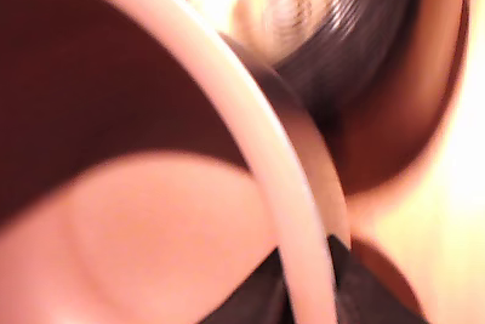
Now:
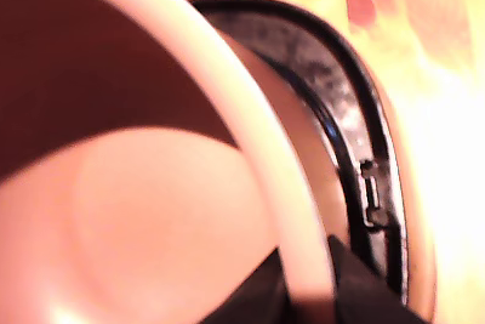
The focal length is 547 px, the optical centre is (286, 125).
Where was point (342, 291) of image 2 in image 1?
on the gripper
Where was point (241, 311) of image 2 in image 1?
on the gripper
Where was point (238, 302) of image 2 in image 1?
on the gripper
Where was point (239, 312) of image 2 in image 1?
on the gripper
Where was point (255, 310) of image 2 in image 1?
on the gripper
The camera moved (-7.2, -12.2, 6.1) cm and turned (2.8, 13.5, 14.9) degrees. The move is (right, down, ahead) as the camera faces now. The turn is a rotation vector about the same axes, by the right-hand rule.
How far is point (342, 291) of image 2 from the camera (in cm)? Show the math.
In image 1: it moves with the camera, so can't triangulate
Depth ≈ 10.1 cm
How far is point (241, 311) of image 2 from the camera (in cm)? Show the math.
In image 1: it moves with the camera, so can't triangulate
Depth ≈ 9.4 cm
